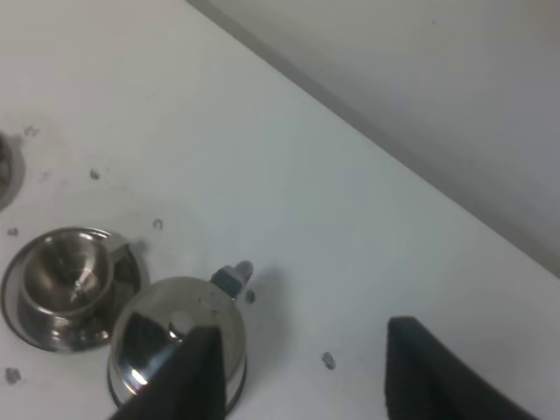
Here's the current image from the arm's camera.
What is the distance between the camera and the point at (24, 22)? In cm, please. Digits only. 49.3
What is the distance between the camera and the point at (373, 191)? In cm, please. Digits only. 47.5
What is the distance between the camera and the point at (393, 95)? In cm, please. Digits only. 50.5
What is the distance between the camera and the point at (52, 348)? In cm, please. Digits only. 36.9
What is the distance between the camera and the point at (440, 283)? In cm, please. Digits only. 44.5
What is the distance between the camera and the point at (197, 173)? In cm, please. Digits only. 45.2
